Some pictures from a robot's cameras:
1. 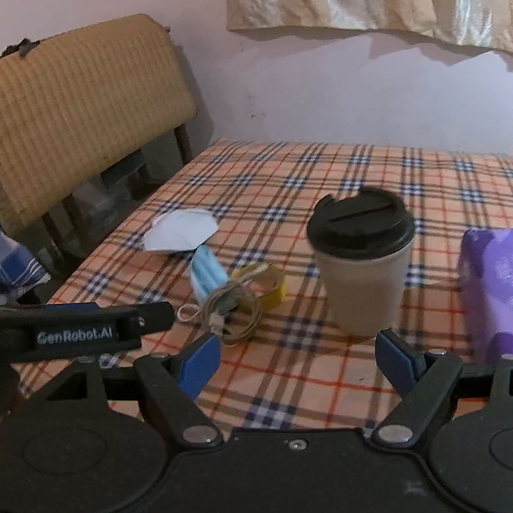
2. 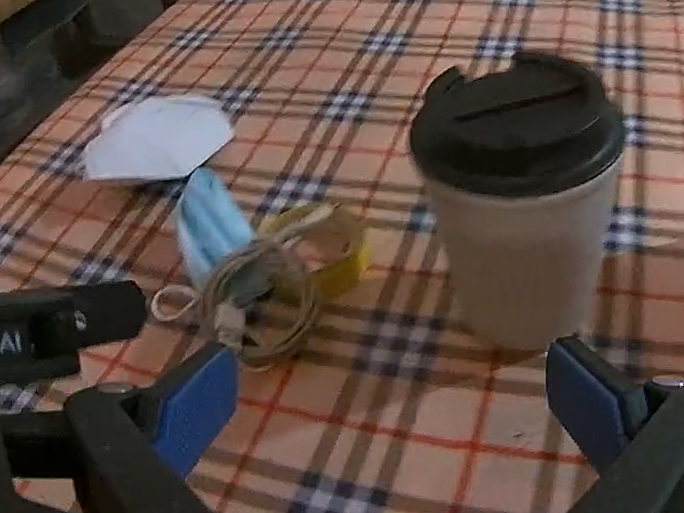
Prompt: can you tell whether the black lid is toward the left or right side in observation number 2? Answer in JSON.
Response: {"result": "right"}

